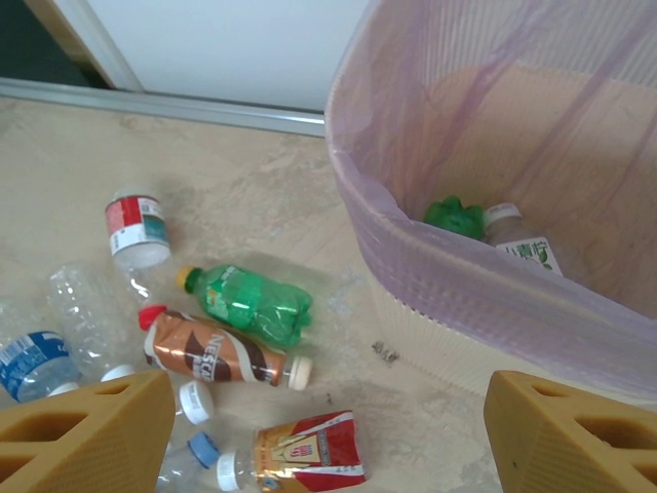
If the two vertical halves of the frame changed places, would the part of the pink bin at (461, 299) be found to the left of the centre line?
Yes.
Laying a cloth over one half of the frame, right or left, which half leaves the green bottle at (451, 217) covered?
Right.
